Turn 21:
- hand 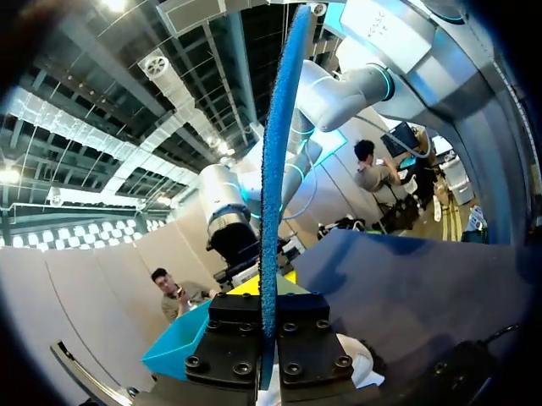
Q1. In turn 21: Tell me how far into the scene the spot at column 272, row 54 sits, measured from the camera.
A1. 4.1m

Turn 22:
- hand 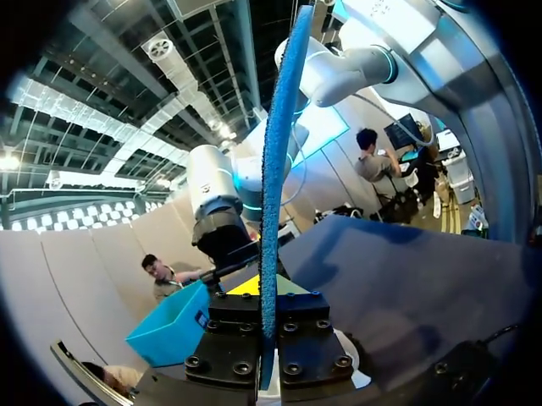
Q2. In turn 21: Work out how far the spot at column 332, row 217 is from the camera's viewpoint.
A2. 2.2m

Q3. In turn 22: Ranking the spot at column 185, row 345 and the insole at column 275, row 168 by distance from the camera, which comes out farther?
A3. the spot at column 185, row 345

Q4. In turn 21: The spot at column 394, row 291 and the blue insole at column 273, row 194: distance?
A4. 0.4m

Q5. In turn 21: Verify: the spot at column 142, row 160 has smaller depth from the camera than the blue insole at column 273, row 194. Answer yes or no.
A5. no

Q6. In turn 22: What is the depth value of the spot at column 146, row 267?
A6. 1.4m

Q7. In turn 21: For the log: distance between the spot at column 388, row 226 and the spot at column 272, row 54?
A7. 5.6m

